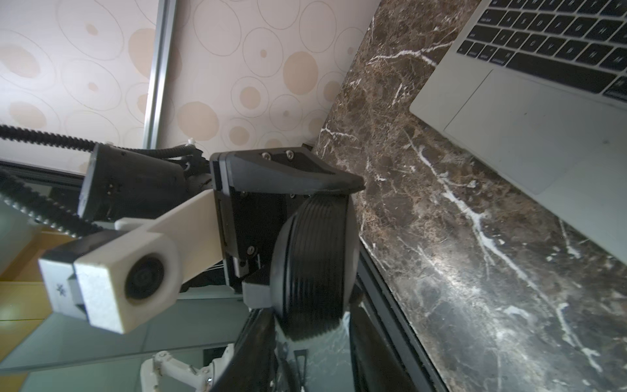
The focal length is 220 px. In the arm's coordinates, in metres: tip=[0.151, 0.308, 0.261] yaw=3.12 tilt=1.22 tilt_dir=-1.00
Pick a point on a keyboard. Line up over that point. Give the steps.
Keyboard: at (560, 41)
Where the gripper would land: (313, 320)
Gap right in the picture ≈ 0.108 m
Gap up in the picture ≈ 0.236 m
Picture right, in the arm's axes = (cos(yaw), sin(yaw)) = (cos(3.12), sin(3.12)) = (-1.000, 0.022)
Picture up, in the arm's axes = (-sin(yaw), cos(yaw)) = (-0.022, -1.000)
Move = gap right * picture right + gap up * picture up = 0.108 * (-1.000, 0.022) + 0.236 * (-0.022, -1.000) = (-0.113, -0.234) m
New position = tip + move = (0.151, 0.308) + (-0.113, -0.234) = (0.038, 0.074) m
Length of the move = sqrt((-0.113)^2 + (-0.234)^2) = 0.260 m
Lined up to begin with (within 0.02 m)? 0.260 >= 0.02, so no
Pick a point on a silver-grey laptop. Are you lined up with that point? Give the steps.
Silver-grey laptop: at (523, 94)
Where the gripper would land: (313, 320)
Gap right in the picture ≈ 0.068 m
Gap up in the picture ≈ 0.205 m
Picture right, in the arm's axes = (cos(yaw), sin(yaw)) = (cos(3.12), sin(3.12)) = (-1.000, 0.022)
Picture up, in the arm's axes = (-sin(yaw), cos(yaw)) = (-0.022, -1.000)
Move = gap right * picture right + gap up * picture up = 0.068 * (-1.000, 0.022) + 0.205 * (-0.022, -1.000) = (-0.073, -0.204) m
New position = tip + move = (0.151, 0.308) + (-0.073, -0.204) = (0.078, 0.104) m
Length of the move = sqrt((-0.073)^2 + (-0.204)^2) = 0.217 m
Lined up (within 0.02 m)? 0.217 >= 0.02, so no
